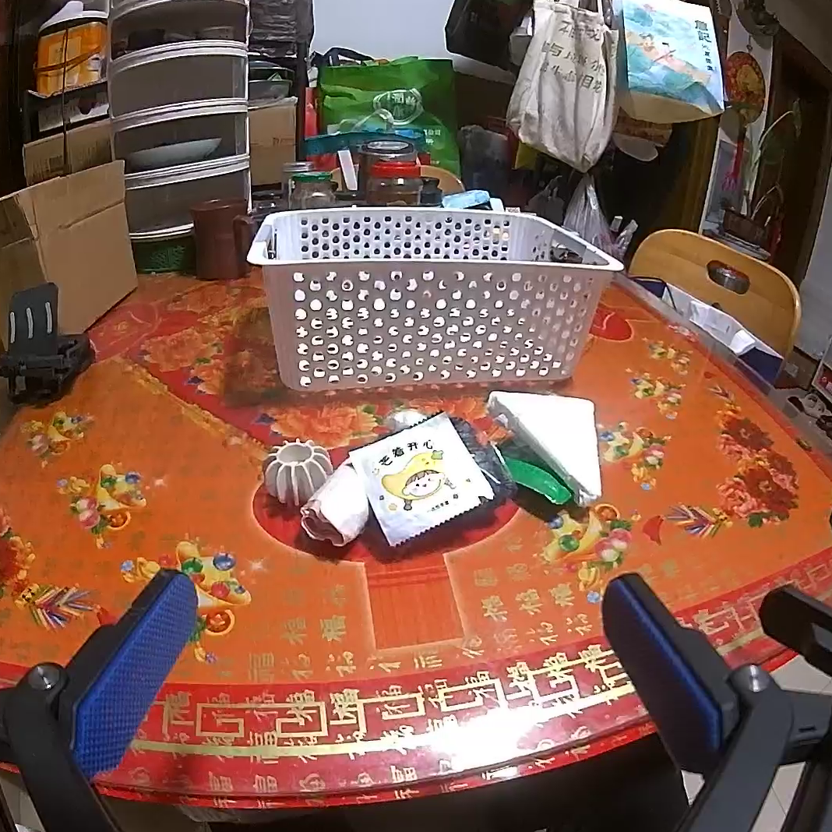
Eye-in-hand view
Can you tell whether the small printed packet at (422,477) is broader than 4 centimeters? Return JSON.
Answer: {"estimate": true}
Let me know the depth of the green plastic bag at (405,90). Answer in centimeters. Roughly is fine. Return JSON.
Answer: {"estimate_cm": 101}
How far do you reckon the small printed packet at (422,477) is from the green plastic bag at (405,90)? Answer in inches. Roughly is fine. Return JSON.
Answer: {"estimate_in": 46}
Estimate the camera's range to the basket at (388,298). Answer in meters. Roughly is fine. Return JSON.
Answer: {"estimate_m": 0.34}
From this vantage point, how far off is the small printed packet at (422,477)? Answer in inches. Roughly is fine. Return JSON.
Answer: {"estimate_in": 11}
